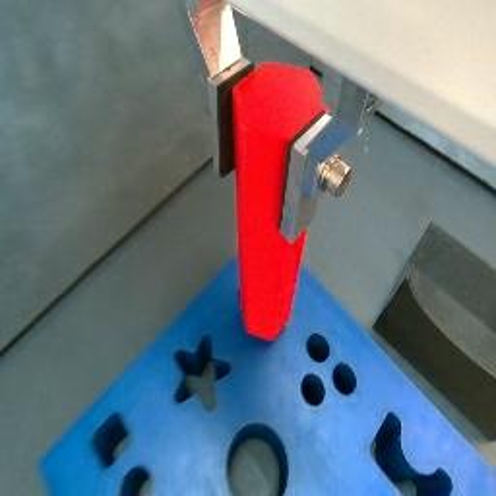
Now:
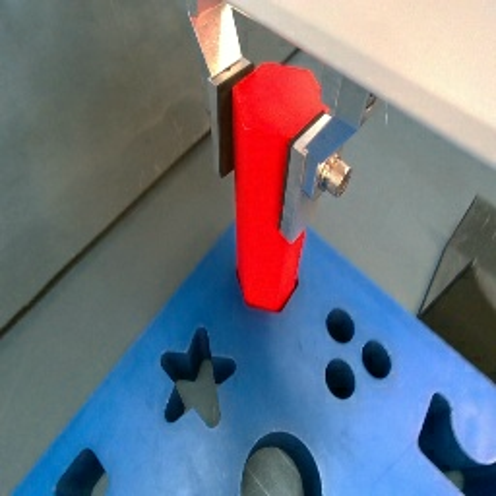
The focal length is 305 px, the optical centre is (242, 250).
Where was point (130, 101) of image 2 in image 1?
[147, 134]
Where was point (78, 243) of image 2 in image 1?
[101, 248]
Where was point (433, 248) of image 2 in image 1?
[396, 265]
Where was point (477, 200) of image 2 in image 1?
[432, 226]
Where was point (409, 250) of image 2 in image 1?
[376, 265]
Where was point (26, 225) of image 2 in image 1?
[62, 232]
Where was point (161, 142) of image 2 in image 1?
[171, 167]
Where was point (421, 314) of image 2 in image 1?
[379, 318]
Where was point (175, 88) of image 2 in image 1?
[183, 122]
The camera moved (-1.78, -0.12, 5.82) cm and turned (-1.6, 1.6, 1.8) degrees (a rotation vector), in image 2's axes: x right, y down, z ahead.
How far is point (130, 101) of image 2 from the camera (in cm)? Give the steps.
In image 1: (147, 134)
Lens distortion: small, but non-square pixels can throw off triangulation
Depth ≈ 28.4 cm
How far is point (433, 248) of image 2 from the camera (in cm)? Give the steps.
In image 1: (396, 265)
Lens distortion: small
Corrected for the turn = (396, 265) rotated by (1.6, -1.6, -1.8) degrees = (386, 252)
Parallax in x = 386 - 433 = -47 px
Pixels from centre = 386 - 242 = 144 px
Depth = (focal length · move right - pixels from centre · move ahead) / parallax = (305 · (-1.78) - 144 · 5.82) / (-47) = (-542.9 - 838.08) / (-47) = -1380.98 / (-47) = 29.4 cm
